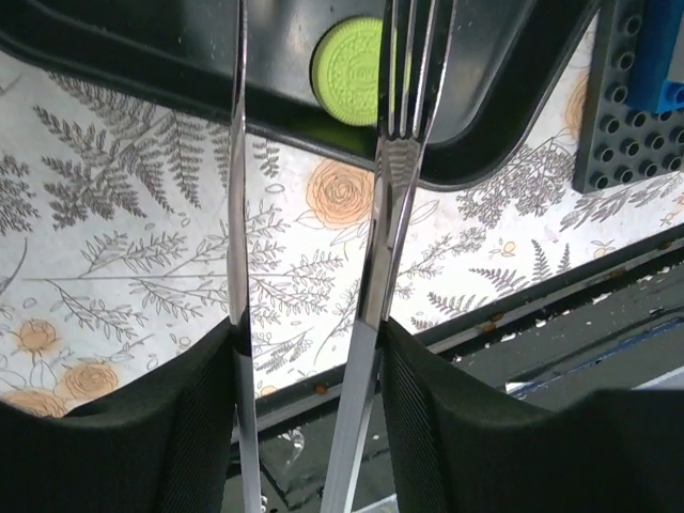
farthest of the spot at [675, 234] and the spot at [259, 257]:
spot at [675, 234]
farthest of the spot at [98, 377] and the spot at [317, 110]:
spot at [98, 377]
farthest of the spot at [518, 200] and the spot at [206, 455]:
spot at [518, 200]
depth at the spot at [580, 117] (millimeters):
256
true distance the spot at [675, 234] to the spot at [518, 200] (millimeters):
144
estimated 3D distance, the spot at [206, 455] to the spot at [580, 117] (millimeters):
256
